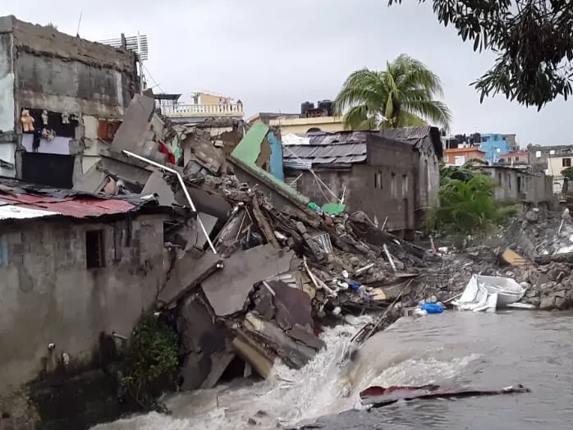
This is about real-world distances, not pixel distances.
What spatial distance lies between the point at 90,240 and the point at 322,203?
37.0ft

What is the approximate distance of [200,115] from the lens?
4297 cm

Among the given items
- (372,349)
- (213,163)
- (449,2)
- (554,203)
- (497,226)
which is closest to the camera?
(449,2)

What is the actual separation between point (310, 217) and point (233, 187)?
7.17ft

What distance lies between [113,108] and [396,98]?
1562 cm

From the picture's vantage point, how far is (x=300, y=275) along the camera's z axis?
1721cm

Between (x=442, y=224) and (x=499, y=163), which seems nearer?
(x=442, y=224)

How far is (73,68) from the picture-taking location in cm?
2003

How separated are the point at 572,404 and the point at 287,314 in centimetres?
757

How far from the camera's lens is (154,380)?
51.3 ft

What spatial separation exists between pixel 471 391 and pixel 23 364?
23.6 feet

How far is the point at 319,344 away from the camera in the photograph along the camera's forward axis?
1577cm

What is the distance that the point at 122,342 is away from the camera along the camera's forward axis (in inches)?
613

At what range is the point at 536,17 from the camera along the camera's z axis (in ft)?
29.3

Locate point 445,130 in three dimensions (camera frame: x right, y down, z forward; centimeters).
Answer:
(651, -348, 3555)

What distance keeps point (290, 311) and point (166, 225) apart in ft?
11.2

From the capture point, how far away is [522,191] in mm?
41761

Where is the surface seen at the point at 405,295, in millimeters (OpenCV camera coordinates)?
(2606, 1767, 18828)

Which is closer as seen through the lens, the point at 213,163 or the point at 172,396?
the point at 172,396

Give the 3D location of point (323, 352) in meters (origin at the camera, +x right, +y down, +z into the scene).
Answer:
(0.66, 2.48, 15.51)

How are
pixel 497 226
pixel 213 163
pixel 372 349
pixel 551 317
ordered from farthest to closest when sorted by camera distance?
pixel 497 226 > pixel 213 163 > pixel 551 317 > pixel 372 349

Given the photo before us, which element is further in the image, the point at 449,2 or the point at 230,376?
the point at 230,376

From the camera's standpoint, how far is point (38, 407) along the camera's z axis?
44.8 feet
